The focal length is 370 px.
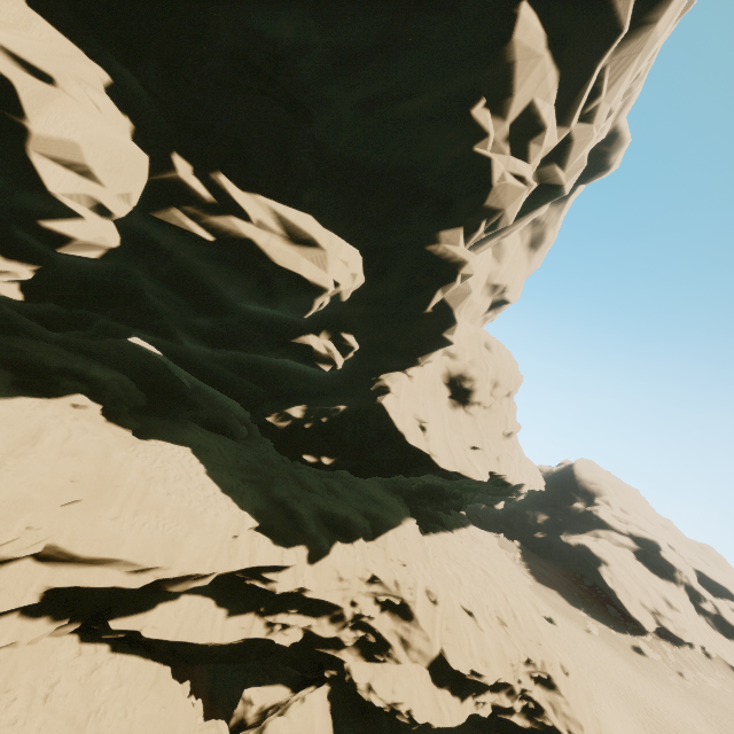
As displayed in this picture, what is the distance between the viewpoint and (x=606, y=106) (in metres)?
16.9

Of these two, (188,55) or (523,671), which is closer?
(188,55)

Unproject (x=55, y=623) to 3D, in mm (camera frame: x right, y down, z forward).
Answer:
(-8352, 6875, 9844)

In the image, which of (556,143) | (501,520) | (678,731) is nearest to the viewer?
(556,143)

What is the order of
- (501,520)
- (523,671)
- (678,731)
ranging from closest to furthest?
(523,671)
(678,731)
(501,520)

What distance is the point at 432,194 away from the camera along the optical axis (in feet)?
49.4

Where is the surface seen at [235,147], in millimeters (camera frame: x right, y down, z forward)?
(-4324, -7233, 12086)

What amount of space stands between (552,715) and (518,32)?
2921 centimetres

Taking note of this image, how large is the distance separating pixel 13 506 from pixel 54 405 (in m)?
4.74

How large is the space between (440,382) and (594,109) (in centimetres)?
1506

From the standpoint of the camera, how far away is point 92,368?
14.6 metres

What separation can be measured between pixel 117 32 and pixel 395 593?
2264cm

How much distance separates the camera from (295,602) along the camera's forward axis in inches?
580

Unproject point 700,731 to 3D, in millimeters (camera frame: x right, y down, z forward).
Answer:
(29816, 32587, 32844)

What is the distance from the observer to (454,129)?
13930mm

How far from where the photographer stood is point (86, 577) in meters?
9.66

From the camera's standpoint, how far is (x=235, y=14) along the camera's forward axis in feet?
40.1

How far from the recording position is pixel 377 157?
1480 centimetres

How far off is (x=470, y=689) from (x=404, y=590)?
195 inches

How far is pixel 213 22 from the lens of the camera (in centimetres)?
1228

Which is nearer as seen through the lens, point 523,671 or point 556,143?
point 556,143

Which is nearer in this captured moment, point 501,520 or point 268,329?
point 268,329

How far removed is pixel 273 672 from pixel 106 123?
23096 millimetres
